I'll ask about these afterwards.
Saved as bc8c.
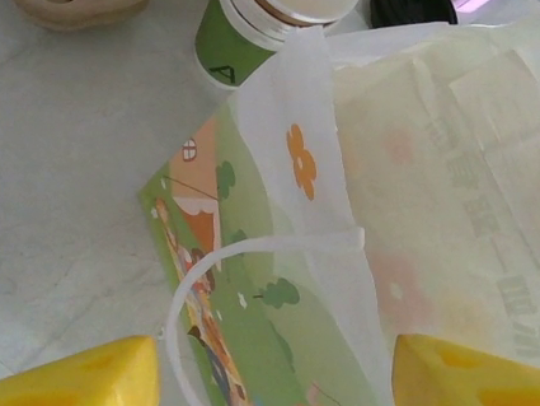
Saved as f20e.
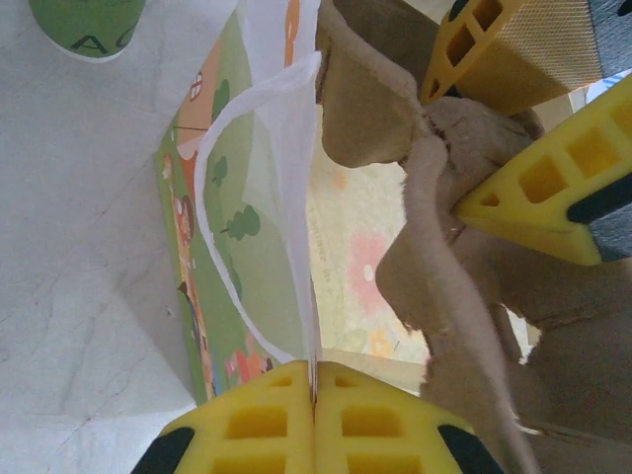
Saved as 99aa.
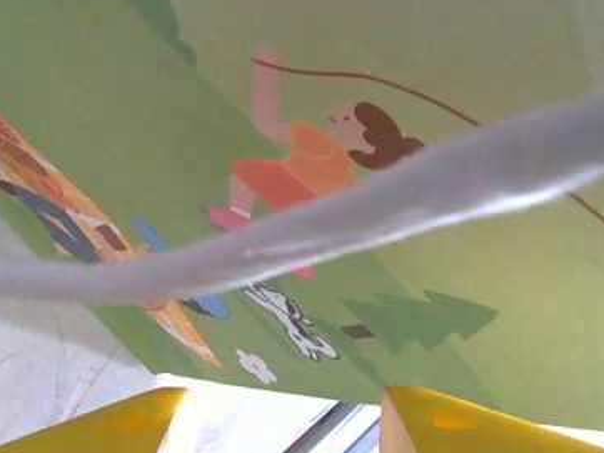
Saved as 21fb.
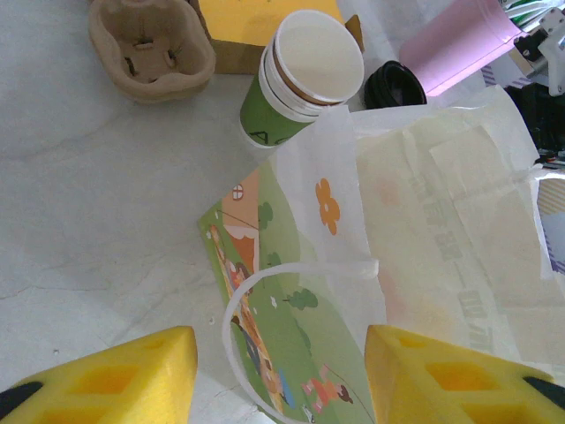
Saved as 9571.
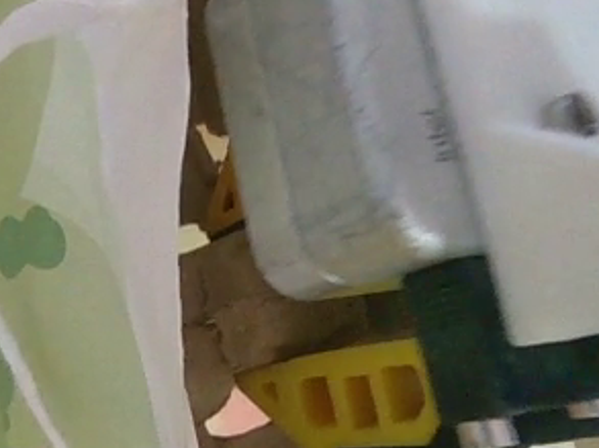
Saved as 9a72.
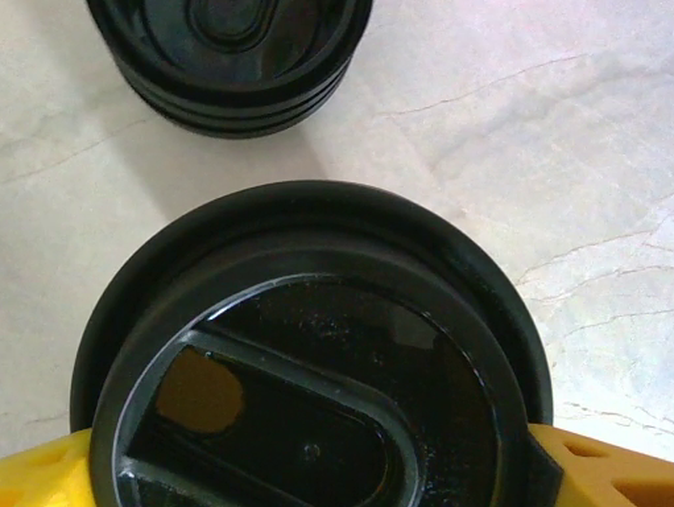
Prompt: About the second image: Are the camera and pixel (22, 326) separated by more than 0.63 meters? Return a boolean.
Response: false

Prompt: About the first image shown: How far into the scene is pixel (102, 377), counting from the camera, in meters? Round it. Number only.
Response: 0.08

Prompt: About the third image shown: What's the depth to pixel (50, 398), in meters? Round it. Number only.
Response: 0.23

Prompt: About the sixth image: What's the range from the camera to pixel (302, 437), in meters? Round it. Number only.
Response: 0.09

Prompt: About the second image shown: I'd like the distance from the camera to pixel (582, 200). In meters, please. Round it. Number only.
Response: 0.09

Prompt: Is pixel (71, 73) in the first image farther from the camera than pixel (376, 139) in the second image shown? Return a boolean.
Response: true

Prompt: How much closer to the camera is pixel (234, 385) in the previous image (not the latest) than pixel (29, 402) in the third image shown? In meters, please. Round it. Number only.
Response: 0.04

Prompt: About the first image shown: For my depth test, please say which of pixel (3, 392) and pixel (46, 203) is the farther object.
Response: pixel (46, 203)

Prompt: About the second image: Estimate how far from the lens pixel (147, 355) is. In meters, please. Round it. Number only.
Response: 0.30

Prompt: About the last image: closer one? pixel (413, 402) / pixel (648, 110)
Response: pixel (413, 402)

